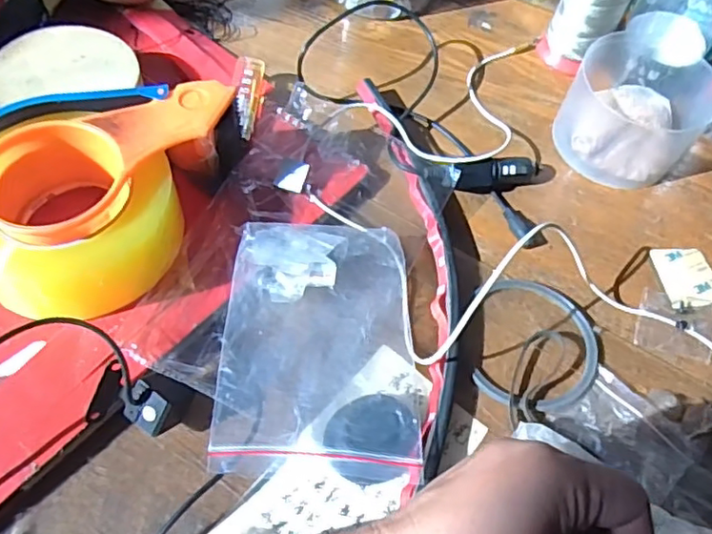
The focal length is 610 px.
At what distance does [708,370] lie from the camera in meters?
0.383

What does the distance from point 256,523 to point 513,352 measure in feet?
0.587

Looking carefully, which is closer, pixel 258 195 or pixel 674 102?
pixel 258 195

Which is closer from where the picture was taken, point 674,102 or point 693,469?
point 693,469

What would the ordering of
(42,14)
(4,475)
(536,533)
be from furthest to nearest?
(42,14) → (4,475) → (536,533)

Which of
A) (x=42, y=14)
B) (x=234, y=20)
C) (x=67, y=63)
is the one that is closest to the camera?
(x=67, y=63)

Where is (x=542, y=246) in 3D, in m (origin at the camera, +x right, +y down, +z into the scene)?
(0.128, -0.014, 0.425)

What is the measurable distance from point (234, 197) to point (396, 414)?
169 millimetres

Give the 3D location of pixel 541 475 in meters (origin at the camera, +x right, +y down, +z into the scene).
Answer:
(0.062, 0.069, 0.207)

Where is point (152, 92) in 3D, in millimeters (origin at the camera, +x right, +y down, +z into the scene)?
(-122, -105, 364)

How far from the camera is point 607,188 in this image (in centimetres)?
45.6

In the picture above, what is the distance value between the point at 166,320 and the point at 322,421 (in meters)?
0.106

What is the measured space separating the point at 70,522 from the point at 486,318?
259mm

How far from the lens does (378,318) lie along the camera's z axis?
14.63 inches

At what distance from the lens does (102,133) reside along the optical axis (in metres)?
0.344

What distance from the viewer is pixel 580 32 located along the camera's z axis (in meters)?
0.494

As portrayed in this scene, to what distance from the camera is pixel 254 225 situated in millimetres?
371

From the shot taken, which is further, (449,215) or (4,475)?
(449,215)

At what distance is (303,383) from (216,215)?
0.126 m

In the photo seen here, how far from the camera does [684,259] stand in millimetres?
426

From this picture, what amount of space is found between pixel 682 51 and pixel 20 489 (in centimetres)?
56.3

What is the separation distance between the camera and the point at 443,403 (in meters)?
0.343

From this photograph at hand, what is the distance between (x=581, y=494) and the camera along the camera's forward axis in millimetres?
209
